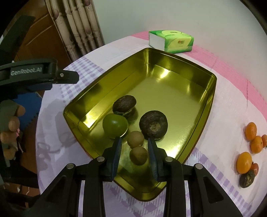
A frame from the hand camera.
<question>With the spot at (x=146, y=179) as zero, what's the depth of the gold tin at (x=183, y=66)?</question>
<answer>69 millimeters, approximately.</answer>
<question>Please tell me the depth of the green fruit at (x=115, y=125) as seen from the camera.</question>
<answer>Maybe 135 millimeters.</answer>
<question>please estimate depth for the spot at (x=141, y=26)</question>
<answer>Looks like 457 millimeters.</answer>
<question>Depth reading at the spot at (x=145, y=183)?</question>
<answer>116 millimeters, roughly.</answer>
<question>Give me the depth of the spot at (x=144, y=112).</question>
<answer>It's about 174 millimeters away.</answer>
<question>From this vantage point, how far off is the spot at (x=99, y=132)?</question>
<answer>Roughly 163 millimeters.</answer>
